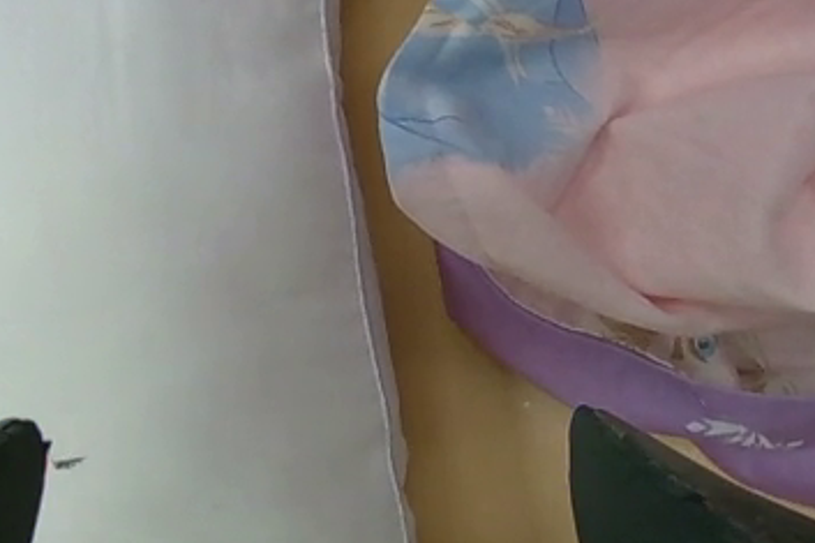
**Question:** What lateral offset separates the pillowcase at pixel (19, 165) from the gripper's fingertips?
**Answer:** 8.8cm to the left

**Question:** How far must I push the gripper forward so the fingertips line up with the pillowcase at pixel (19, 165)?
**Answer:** 12.8cm

